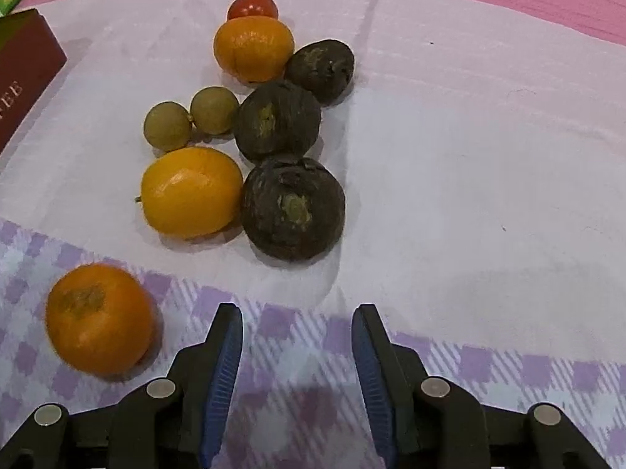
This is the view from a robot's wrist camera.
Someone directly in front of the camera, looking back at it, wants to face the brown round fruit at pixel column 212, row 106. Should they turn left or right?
Right
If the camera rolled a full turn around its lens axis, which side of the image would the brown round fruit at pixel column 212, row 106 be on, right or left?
Left
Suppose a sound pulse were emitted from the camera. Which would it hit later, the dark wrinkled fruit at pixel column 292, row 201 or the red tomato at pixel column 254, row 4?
The red tomato
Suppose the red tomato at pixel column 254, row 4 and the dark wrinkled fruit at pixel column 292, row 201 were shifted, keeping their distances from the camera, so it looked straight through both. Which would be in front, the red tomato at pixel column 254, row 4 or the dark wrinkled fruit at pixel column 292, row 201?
The dark wrinkled fruit
